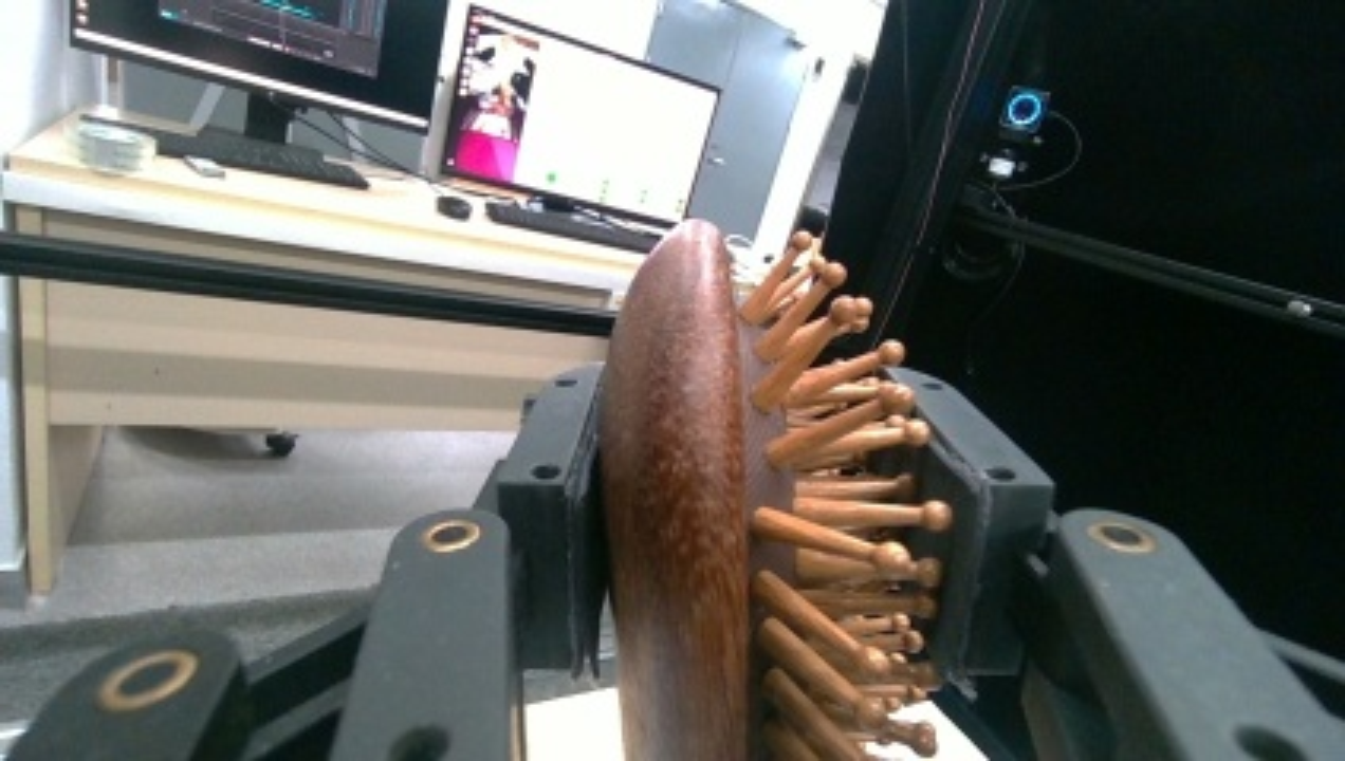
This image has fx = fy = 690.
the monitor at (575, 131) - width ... 0.35 m.
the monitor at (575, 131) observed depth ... 1.61 m.
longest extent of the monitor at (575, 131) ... 0.60 m.
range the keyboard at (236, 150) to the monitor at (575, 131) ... 0.69 m.
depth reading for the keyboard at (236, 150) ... 1.30 m.
